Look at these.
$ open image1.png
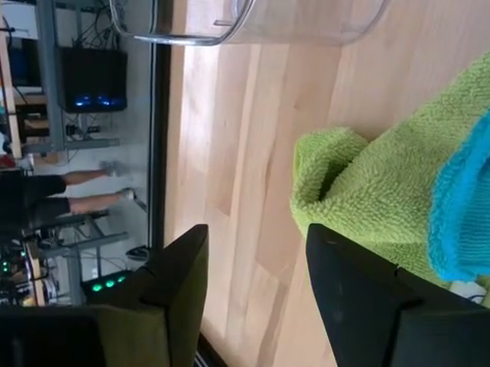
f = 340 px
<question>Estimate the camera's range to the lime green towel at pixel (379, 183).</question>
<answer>6.1 in</answer>
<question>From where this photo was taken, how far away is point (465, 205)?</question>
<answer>5.1 in</answer>
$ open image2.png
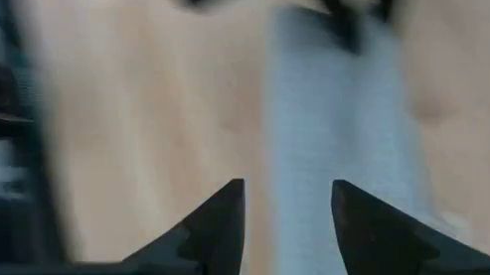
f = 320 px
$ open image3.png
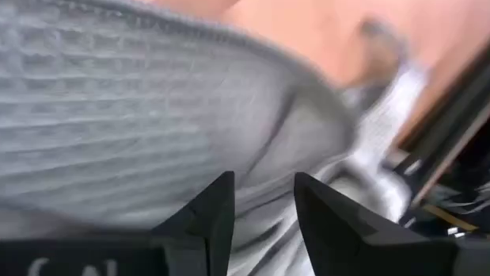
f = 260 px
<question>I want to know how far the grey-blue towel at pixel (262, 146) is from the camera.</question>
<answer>5.4 in</answer>
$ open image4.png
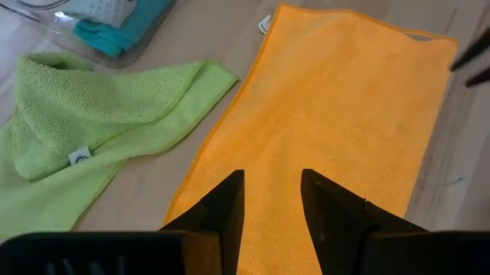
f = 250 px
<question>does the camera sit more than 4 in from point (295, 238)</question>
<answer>yes</answer>
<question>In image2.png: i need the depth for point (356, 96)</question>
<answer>8.0 in</answer>
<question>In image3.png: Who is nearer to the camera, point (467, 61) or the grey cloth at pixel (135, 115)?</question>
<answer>the grey cloth at pixel (135, 115)</answer>
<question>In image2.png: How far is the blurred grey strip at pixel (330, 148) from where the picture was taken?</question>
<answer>7.8 in</answer>
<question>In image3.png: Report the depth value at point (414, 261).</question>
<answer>1.7 in</answer>
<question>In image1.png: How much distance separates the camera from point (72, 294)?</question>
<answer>120.5 in</answer>
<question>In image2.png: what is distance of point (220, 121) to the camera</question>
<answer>8.5 in</answer>
